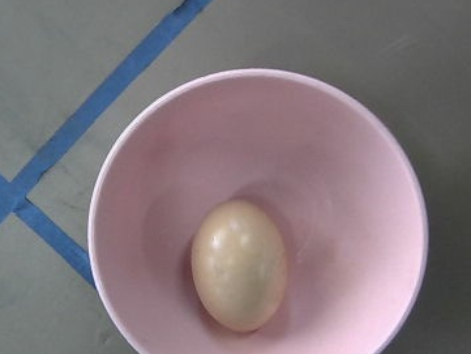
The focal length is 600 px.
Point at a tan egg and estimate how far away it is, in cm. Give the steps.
Pixel: (238, 257)
Endpoints: (239, 200), (239, 331)
Span in the image = 331 - 200 = 131 px
Actual span ≈ 5.8 cm
Depth = focal length * actual span / span in the image = 600 * 5.8 / 131 = 26.6 cm
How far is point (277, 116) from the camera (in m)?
0.26
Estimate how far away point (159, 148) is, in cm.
26.3
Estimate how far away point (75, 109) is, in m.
0.29
